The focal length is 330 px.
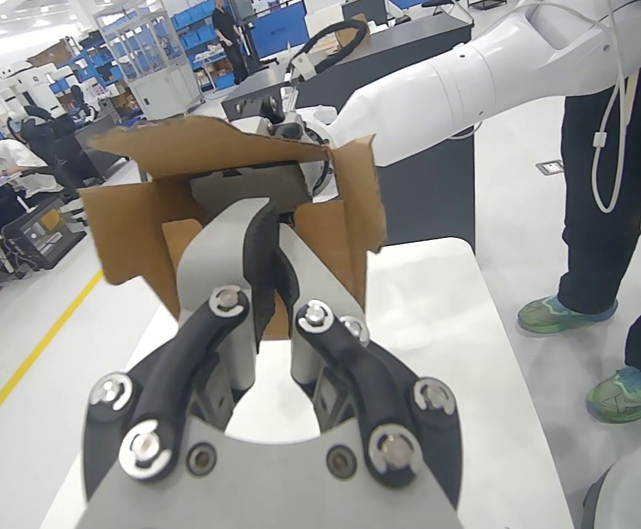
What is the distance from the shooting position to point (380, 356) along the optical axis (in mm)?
85

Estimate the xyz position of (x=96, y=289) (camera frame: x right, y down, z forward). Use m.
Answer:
(-1.464, 0.177, 1.990)

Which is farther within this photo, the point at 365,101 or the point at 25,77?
the point at 25,77

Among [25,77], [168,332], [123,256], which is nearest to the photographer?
[123,256]

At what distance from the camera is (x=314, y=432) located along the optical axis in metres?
0.417

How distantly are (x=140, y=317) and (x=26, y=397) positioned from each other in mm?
650

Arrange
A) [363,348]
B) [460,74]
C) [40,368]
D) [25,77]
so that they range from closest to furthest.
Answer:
1. [363,348]
2. [460,74]
3. [40,368]
4. [25,77]

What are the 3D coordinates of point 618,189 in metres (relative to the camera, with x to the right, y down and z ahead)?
(0.595, -0.149, 0.694)

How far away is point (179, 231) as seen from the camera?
13.9cm

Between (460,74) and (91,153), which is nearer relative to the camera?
(460,74)

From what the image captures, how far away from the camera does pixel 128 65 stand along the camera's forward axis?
456.9 cm

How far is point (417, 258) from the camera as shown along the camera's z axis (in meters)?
0.579

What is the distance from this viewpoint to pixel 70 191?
10.242ft

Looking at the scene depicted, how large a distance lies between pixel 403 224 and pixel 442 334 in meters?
0.841

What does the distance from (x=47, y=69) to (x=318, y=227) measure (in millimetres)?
5154

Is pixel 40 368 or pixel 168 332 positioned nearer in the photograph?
pixel 168 332

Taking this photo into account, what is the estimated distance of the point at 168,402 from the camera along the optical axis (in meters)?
0.063

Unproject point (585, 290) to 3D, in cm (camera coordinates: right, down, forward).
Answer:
(76.4, 7.4, 103.8)

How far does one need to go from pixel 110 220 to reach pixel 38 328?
7.928ft

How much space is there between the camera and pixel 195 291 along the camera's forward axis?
0.097 m

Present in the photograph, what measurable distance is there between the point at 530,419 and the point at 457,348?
0.341 feet

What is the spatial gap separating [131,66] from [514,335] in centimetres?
603.5

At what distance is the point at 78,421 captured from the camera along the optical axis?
1.291 meters
